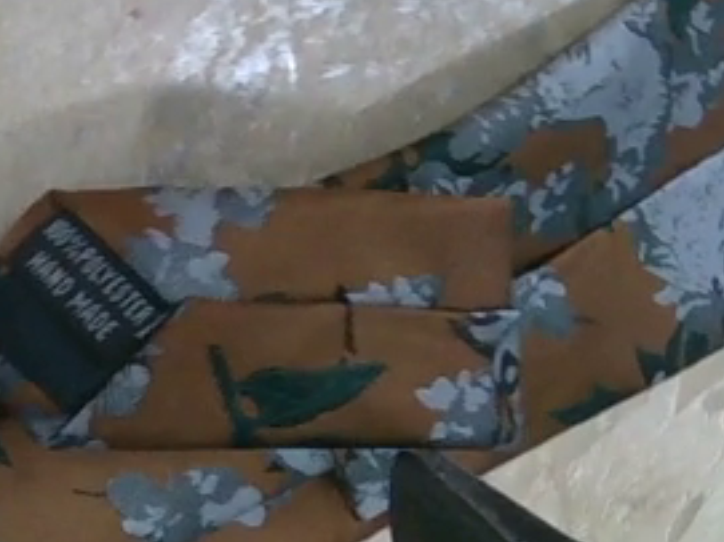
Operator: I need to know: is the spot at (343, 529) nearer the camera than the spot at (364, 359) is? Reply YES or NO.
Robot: NO
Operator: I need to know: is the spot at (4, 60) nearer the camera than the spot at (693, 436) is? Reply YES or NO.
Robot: YES
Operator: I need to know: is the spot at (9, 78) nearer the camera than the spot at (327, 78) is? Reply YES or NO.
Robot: YES
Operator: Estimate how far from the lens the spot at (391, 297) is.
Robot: 16.3 cm.
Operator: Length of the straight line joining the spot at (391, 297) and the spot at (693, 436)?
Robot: My estimate is 10.2 cm.
